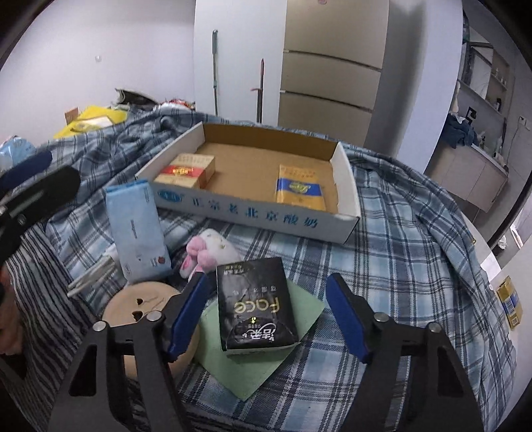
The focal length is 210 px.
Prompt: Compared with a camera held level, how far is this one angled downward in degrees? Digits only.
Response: 44

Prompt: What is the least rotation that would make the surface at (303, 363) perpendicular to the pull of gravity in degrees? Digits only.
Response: 0

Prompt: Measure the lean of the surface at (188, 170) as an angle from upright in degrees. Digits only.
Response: 87

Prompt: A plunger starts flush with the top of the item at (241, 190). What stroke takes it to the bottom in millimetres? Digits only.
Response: 39

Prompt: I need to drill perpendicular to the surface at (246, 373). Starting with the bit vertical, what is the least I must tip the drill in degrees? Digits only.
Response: 6

